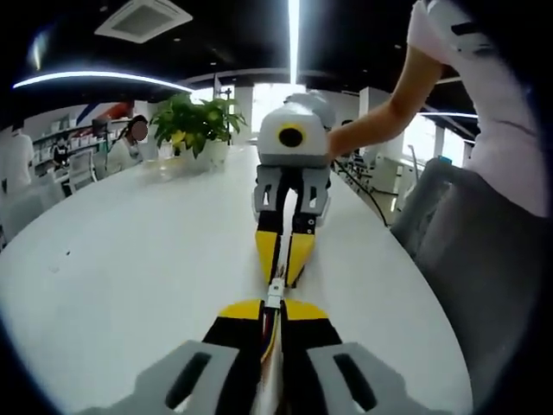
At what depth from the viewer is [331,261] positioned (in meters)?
0.225

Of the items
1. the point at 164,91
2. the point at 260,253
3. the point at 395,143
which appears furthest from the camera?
the point at 164,91

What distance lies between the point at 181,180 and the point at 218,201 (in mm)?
266

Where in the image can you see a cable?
(270, 335)

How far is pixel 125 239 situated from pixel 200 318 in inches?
8.52

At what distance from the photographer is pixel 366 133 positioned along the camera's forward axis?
0.281 meters

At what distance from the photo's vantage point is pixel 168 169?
1.880 ft

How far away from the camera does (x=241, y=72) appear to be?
3.657 m

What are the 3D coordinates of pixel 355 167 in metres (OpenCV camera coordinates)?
(1.684, -0.995, 3.447)

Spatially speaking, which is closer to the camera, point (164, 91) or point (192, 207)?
point (192, 207)

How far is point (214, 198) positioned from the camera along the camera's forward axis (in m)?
0.408

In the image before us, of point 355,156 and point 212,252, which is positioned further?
point 355,156

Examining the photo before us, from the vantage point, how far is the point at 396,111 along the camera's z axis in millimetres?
262

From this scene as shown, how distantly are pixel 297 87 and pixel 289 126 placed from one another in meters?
5.421

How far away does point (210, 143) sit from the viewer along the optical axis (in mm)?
593

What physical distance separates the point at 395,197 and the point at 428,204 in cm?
356.2

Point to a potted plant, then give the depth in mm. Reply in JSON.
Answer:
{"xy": [200, 123], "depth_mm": 540}

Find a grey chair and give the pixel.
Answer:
(471,259)

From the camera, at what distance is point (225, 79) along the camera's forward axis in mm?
4134

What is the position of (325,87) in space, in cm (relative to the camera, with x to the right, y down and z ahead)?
(145.7, -366.3, 416.7)
